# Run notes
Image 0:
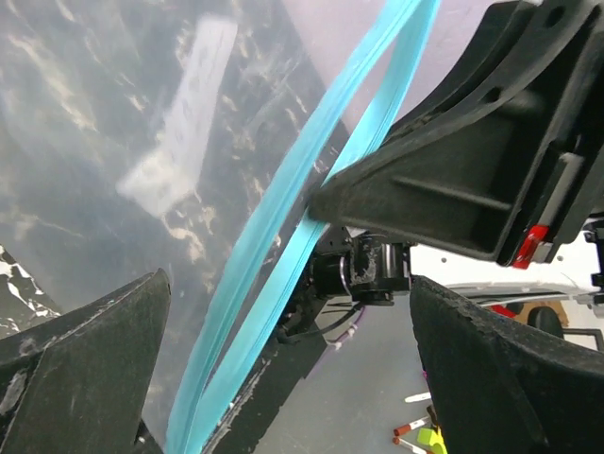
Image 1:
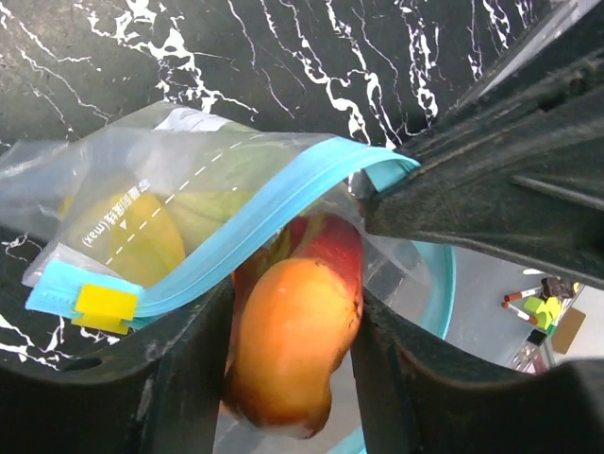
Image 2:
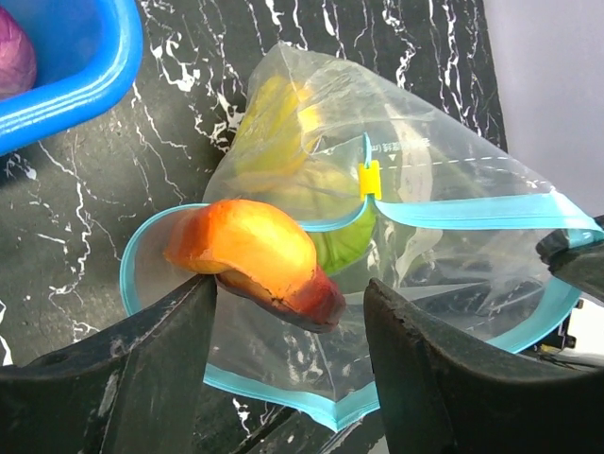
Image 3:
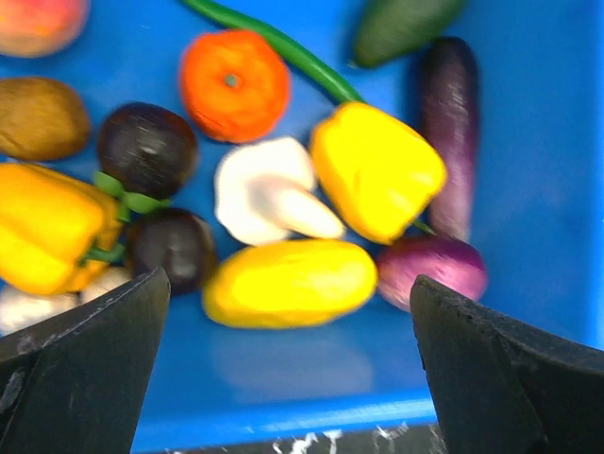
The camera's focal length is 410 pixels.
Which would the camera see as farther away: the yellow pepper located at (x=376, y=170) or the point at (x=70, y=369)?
The yellow pepper located at (x=376, y=170).
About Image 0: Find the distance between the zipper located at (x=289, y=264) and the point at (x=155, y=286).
5.8 cm.
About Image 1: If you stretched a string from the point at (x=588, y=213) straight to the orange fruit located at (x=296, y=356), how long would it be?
8.7 cm.
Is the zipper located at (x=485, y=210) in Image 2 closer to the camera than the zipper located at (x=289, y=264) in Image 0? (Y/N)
Y.
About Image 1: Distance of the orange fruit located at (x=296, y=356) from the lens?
10.0 cm.
